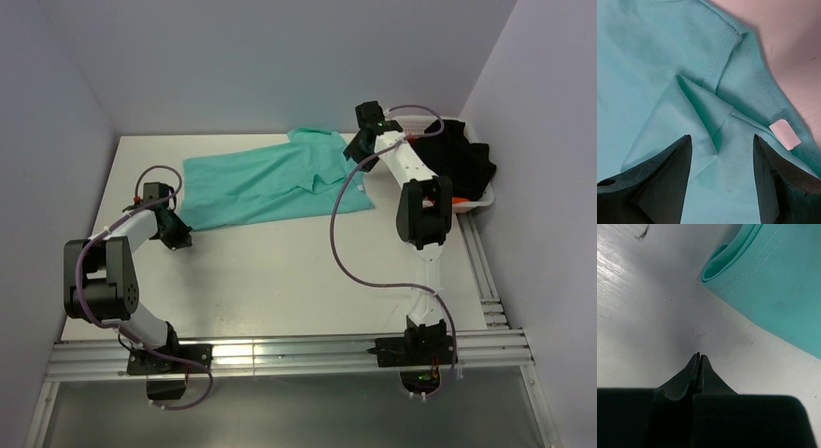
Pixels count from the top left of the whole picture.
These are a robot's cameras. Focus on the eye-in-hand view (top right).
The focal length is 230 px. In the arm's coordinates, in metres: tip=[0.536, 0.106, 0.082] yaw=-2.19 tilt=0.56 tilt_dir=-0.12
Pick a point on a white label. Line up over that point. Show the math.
White label: pixel (784, 134)
Going straight down, the gripper lands at: (741, 112)
Offset right in the picture ≈ 0.037 m
Offset up in the picture ≈ -0.015 m
Picture right, in the arm's axes = (cos(yaw), sin(yaw)) = (cos(-2.19), sin(-2.19)) = (-0.580, -0.814)
Picture up, in the arm's axes = (-sin(yaw), cos(yaw)) = (0.814, -0.580)
Move = offset right × picture right + offset up × picture up = 0.037 × (-0.580, -0.814) + (-0.015) × (0.814, -0.580) = (-0.034, -0.021) m
Goal = tip + move = (0.536, 0.106) + (-0.034, -0.021) = (0.502, 0.085) m
Distance to move = √((-0.034)² + (-0.021)²) = 0.040 m
Already lined up (within 0.02 m)? 0.040 ≥ 0.02, so no
